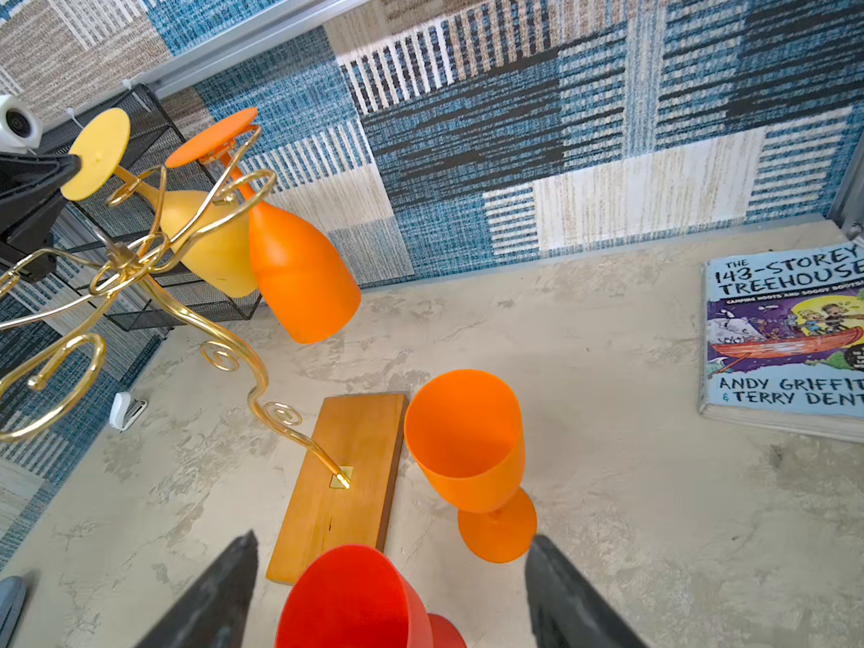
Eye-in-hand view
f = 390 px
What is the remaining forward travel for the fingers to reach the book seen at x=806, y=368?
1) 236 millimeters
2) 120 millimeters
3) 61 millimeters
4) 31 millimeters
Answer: 1
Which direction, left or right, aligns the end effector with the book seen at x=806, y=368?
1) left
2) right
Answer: 2
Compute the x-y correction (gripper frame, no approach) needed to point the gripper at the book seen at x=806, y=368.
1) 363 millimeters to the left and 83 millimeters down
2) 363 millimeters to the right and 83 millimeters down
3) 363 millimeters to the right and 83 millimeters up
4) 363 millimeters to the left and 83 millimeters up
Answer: 2
